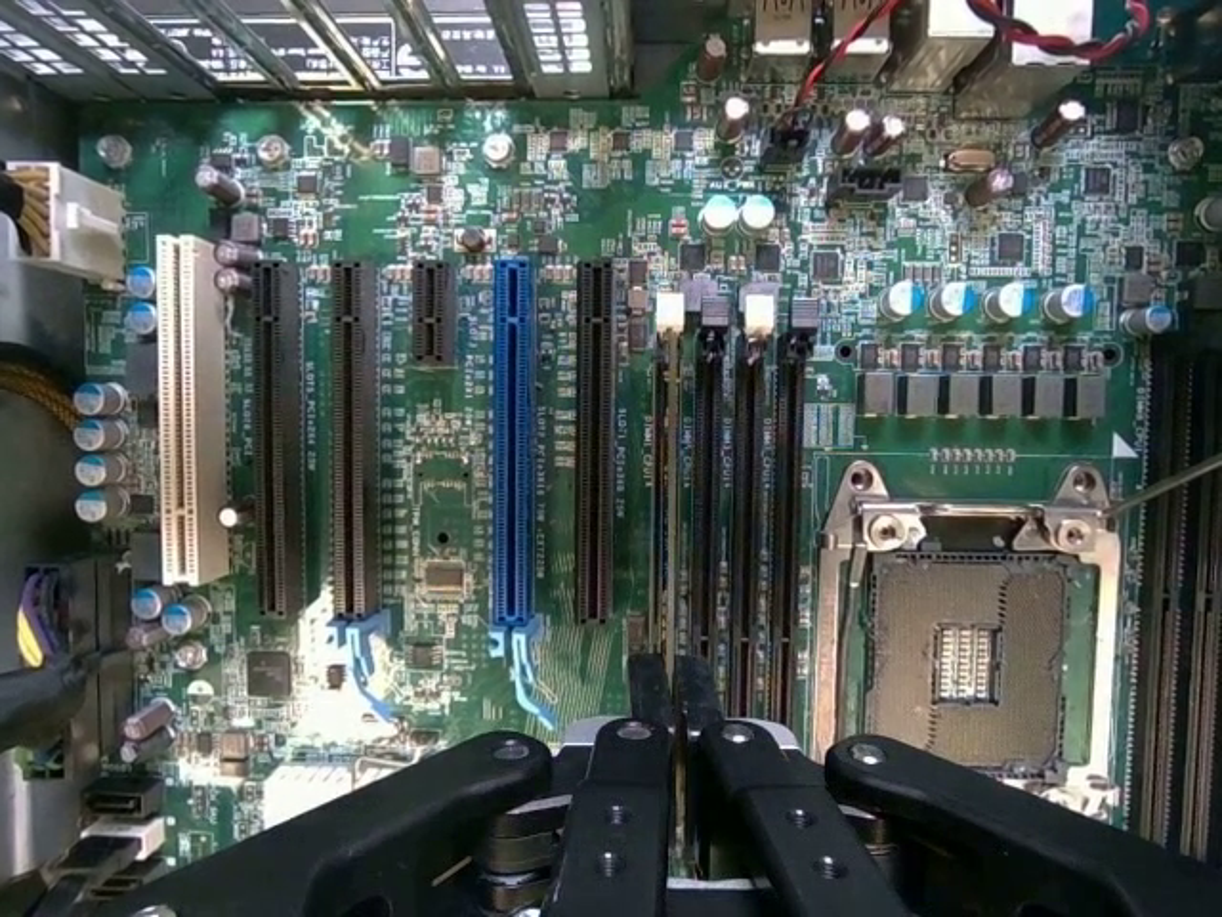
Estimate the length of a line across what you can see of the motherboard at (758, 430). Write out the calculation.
Real size ≈ 26.5 cm
Opposite edges: (128, 458), (1147, 414)
Size in the image = sqrt((1147 - 128)^2 + (458 - 414)^2) = 1020 px
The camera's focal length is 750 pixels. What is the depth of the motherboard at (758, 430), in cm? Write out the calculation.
Distance = focal length * real size / size in the image = 750 * 26.5 / 1020 = 19.5 cm
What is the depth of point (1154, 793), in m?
0.194
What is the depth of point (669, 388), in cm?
19.0
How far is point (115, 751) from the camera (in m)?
0.199
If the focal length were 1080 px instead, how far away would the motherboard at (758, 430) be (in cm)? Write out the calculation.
Distance = focal length * real size / size in the image = 1080 * 26.5 / 1020 = 28.1 cm
